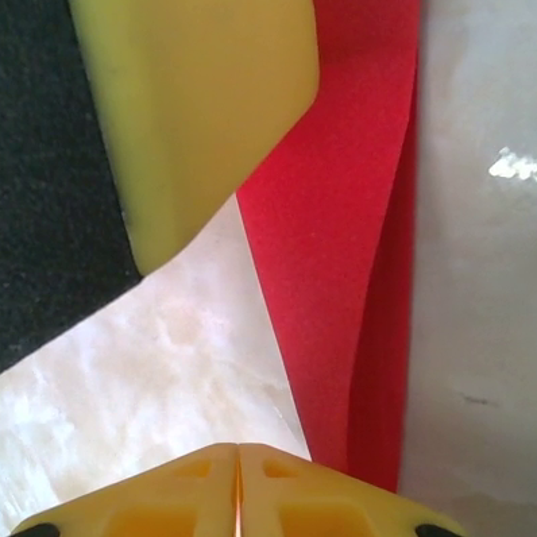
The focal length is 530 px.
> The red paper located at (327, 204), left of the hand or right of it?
Right, no doubt.
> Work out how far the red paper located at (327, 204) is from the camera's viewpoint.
I'd say 90 mm.
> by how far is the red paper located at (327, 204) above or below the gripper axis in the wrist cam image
Nudge it 43 mm up.
